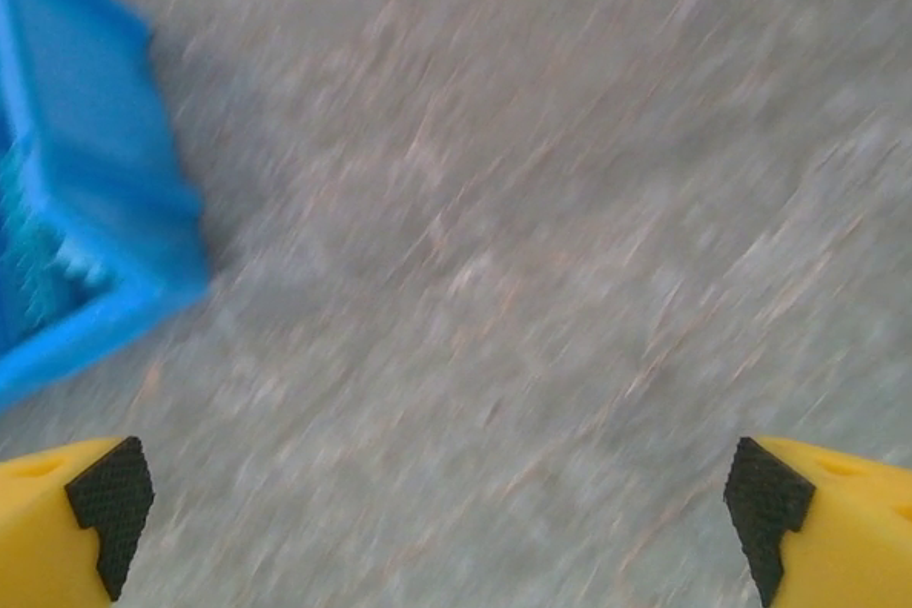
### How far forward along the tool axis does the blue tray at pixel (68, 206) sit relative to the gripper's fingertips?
7 in

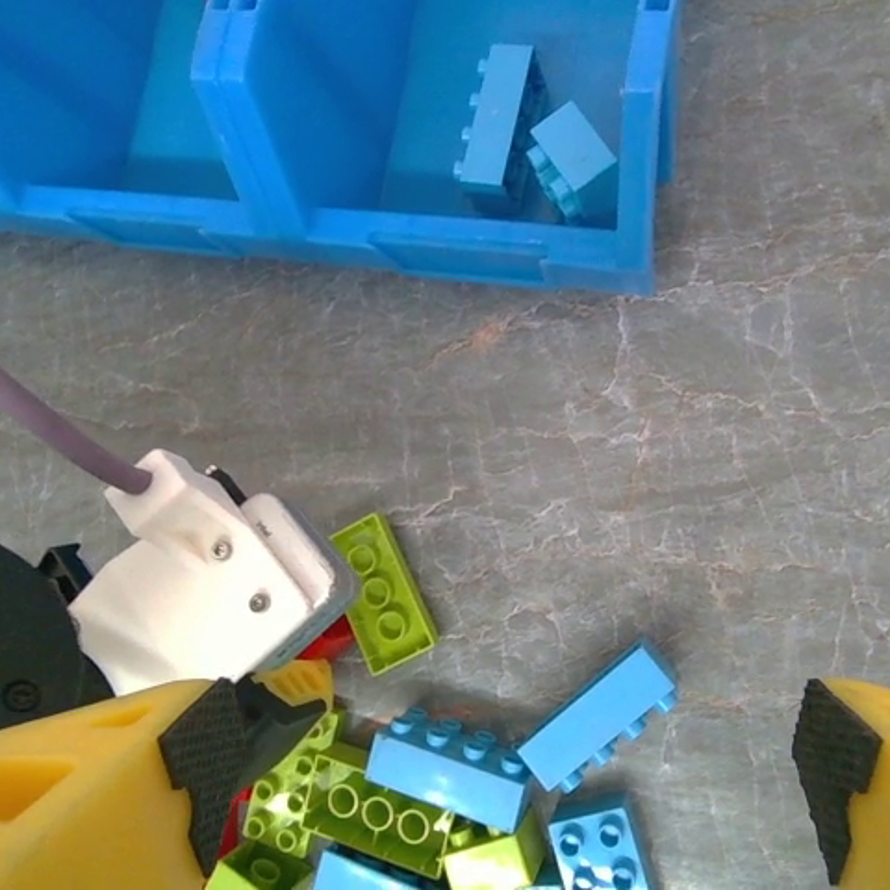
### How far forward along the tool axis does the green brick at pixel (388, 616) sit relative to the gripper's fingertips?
7 in

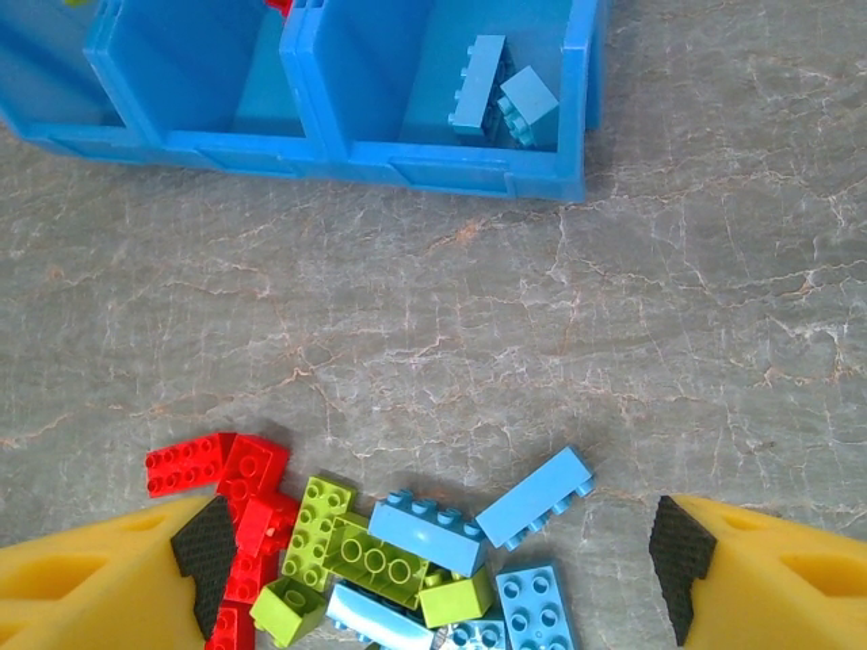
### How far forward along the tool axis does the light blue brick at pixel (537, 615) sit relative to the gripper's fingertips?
4 in

